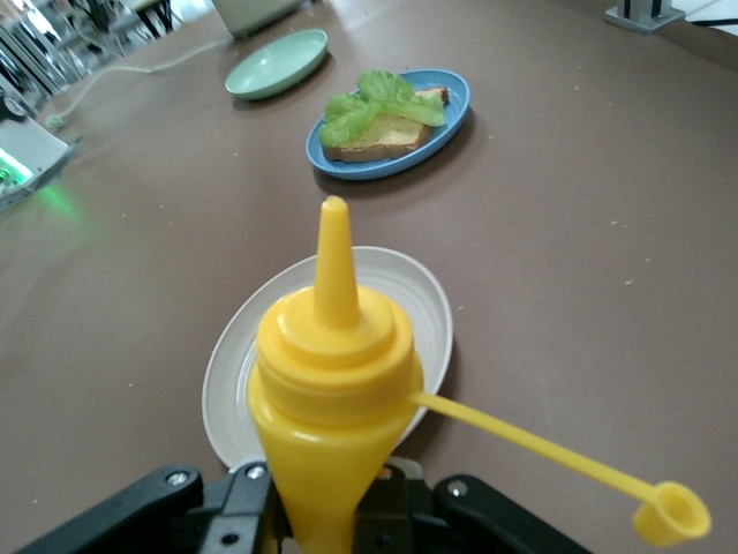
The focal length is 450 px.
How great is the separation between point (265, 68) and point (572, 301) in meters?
0.74

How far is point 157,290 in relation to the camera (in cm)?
50.2

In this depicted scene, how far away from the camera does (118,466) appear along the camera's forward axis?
35.8 centimetres

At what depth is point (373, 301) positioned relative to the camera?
10.5 centimetres

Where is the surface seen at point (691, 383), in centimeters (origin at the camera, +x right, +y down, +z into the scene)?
(18.0, 5.9, 25.0)

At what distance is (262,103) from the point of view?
750mm

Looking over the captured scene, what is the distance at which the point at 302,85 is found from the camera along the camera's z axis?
73.4 cm

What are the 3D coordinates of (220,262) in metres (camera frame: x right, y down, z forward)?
(-0.167, -0.018, 0.493)

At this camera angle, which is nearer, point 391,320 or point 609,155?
point 391,320

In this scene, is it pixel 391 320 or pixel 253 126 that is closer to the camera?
pixel 391 320

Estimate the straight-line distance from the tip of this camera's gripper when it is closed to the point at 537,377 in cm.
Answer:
16.6

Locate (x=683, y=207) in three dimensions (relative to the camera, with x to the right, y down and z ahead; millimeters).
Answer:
(230, -53, 327)

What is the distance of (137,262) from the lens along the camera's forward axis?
55.8 cm

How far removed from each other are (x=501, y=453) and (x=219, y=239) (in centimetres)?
39.4

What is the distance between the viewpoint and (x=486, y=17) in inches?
25.83

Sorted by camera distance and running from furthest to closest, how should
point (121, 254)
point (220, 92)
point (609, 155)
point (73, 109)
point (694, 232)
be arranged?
point (73, 109)
point (220, 92)
point (121, 254)
point (609, 155)
point (694, 232)

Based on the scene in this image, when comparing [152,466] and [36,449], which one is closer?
[152,466]

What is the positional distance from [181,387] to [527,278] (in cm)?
30.5

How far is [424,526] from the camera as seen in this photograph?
0.11 metres

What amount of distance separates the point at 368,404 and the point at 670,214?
328 mm

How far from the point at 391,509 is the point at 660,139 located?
0.41m

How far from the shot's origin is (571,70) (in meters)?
0.49

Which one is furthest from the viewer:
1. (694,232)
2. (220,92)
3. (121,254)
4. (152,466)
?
(220,92)

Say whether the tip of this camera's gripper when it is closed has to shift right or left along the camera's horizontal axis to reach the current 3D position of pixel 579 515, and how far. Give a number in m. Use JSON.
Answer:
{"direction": "right", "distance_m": 0.118}

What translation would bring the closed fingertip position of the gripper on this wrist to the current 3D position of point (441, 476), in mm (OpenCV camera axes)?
(52, 58, 102)

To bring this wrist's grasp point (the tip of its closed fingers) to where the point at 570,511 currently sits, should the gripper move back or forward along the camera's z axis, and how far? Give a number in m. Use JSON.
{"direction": "forward", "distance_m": 0.067}

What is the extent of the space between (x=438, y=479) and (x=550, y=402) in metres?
0.08
